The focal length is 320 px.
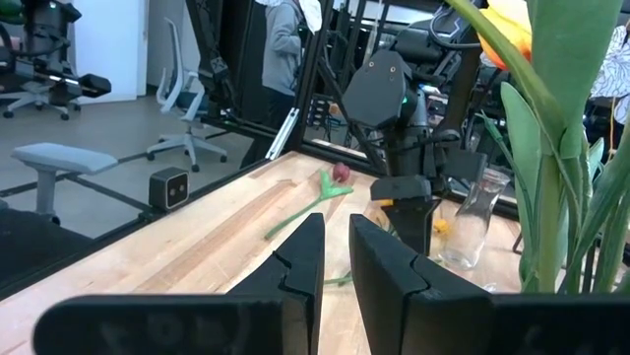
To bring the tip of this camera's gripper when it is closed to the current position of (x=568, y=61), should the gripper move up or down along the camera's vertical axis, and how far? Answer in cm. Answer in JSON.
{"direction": "up", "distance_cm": 5.3}

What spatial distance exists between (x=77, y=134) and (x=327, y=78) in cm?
279.9

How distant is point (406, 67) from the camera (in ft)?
1.050

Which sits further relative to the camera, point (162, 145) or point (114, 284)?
point (162, 145)

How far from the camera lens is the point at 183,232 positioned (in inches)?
15.79

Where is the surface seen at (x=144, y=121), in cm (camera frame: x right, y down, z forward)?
(-177.4, -56.9, 334.3)

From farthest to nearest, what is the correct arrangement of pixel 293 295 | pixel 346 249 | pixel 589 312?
pixel 346 249, pixel 293 295, pixel 589 312

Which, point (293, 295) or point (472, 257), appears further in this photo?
point (472, 257)

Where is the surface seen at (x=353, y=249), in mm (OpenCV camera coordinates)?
(13, 22, 97)

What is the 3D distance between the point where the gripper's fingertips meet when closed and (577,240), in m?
0.084

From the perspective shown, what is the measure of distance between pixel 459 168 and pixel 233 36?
0.739 m

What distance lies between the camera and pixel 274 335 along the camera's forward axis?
34 mm

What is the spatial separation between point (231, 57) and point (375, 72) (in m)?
0.666

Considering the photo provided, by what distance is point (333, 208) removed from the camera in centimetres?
56.1

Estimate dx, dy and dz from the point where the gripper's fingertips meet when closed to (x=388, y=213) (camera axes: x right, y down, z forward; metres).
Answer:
(0.073, 0.023, 0.244)

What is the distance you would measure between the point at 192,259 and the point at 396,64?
30.0 centimetres

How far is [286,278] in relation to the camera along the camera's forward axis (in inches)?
2.48

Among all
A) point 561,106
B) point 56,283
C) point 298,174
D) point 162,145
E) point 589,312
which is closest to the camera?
point 589,312

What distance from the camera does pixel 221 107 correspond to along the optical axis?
892 mm

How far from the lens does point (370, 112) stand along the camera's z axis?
316mm

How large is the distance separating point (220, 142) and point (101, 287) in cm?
305.9

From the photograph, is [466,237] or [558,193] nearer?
[558,193]

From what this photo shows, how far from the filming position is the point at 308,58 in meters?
0.751

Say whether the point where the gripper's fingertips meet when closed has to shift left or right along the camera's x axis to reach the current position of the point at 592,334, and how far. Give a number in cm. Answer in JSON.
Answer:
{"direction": "right", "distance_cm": 2.0}

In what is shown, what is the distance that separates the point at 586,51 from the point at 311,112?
71.9 cm

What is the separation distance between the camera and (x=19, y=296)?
0.880ft

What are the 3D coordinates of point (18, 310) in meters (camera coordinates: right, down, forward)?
(-0.238, 0.108, 0.256)
